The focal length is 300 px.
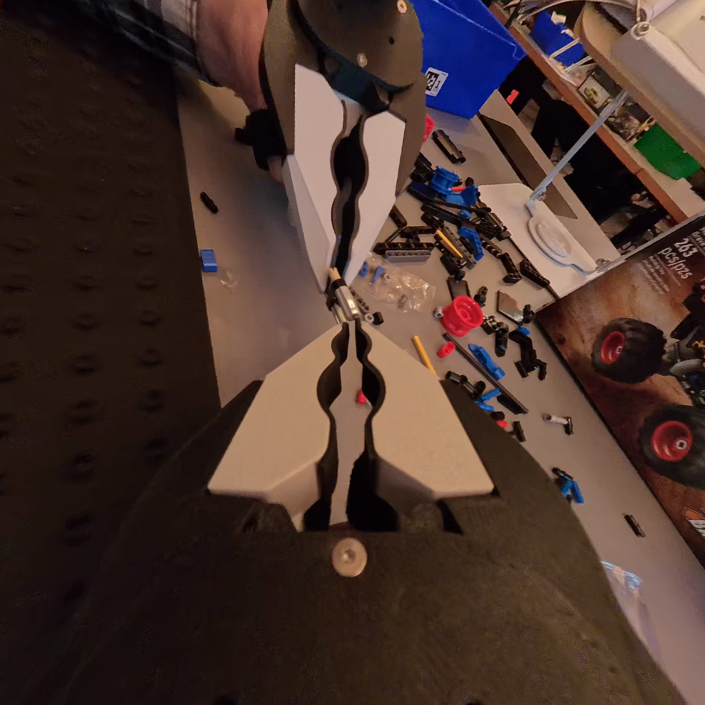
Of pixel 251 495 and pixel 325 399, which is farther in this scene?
pixel 325 399

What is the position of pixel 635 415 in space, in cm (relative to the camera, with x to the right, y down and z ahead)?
(24.9, 5.5, 26.1)

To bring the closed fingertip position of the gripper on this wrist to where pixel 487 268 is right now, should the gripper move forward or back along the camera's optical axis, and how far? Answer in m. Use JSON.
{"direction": "forward", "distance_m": 0.172}

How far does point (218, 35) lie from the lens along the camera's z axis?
0.604 ft

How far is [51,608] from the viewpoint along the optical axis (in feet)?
0.308

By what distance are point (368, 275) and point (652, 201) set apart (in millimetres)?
2116

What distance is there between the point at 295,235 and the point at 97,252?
4.94 inches

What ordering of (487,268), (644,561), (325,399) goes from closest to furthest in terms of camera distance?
(325,399) < (644,561) < (487,268)

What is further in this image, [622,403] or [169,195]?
[622,403]

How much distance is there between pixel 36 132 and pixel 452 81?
511 millimetres

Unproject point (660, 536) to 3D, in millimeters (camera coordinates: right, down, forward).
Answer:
(256, 153, 246)

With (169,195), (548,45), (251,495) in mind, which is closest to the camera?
(251,495)

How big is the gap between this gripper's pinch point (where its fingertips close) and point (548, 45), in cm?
250.3

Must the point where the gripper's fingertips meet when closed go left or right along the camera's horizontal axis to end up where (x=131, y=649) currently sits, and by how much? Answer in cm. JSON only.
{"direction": "left", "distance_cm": 3.0}

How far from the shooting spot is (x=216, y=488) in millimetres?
64

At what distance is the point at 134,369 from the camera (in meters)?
0.132

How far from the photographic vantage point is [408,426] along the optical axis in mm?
78

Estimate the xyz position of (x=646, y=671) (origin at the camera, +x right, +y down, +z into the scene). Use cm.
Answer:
(4.1, 4.5, 4.1)

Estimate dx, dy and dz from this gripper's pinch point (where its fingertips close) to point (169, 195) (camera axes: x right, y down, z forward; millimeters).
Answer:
(-112, -81, 28)

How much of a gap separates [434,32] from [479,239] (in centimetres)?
27.6

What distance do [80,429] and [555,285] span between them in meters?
0.451

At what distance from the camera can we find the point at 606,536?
8.79 inches

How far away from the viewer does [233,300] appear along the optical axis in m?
0.187

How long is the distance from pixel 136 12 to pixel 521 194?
1.550 ft

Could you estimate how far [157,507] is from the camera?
6.0 centimetres

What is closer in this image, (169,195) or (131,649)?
(131,649)

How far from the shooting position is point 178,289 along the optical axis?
0.158 meters
